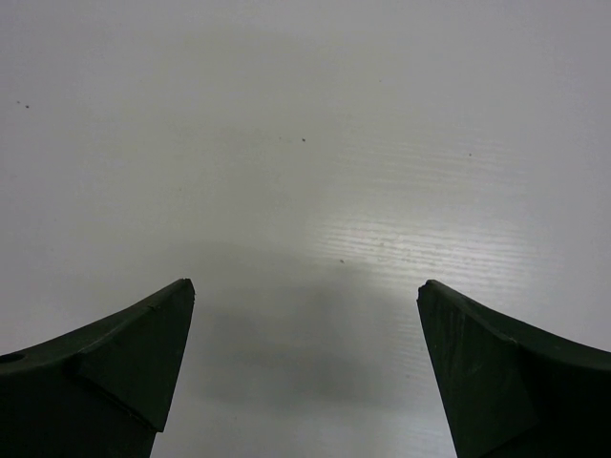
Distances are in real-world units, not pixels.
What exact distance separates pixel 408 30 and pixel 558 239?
0.580 feet

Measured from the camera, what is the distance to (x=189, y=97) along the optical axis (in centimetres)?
27.4

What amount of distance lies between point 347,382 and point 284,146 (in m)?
0.164

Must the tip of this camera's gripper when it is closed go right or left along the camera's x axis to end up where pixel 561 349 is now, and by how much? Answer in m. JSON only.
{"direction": "right", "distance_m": 0.055}

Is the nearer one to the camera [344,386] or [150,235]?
[344,386]

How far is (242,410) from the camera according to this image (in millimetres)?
247

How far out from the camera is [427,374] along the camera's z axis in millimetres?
240

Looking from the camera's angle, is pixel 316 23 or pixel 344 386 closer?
pixel 344 386

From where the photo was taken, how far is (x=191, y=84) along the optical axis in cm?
27.5

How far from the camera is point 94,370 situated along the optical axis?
0.080m

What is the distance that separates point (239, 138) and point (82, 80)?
0.437 ft

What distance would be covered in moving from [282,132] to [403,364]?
0.580 feet

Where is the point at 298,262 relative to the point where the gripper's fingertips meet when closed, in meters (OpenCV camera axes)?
(-0.007, -0.002, 0.105)

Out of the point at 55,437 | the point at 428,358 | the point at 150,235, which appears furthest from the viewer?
the point at 150,235

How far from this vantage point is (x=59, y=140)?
279 millimetres

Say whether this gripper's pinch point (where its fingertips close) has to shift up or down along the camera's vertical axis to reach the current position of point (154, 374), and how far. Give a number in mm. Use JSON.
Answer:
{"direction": "down", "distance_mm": 20}

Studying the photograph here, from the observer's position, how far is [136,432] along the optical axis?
0.099 m

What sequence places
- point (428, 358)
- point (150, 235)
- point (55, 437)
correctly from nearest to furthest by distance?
point (55, 437) < point (428, 358) < point (150, 235)

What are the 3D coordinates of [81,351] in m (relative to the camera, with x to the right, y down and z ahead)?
(-0.049, 0.025, 0.079)

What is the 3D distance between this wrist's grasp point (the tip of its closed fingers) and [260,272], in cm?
11.2

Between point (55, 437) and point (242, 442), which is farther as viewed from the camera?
point (242, 442)

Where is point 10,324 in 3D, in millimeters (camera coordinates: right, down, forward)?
(-217, 65, 266)

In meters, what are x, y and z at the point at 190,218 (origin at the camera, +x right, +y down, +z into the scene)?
(-0.086, -0.011, 0.264)

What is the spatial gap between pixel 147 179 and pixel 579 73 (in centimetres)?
30.9

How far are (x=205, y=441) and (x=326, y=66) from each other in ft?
0.884

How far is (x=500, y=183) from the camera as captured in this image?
9.79 inches

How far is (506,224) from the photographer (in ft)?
0.806
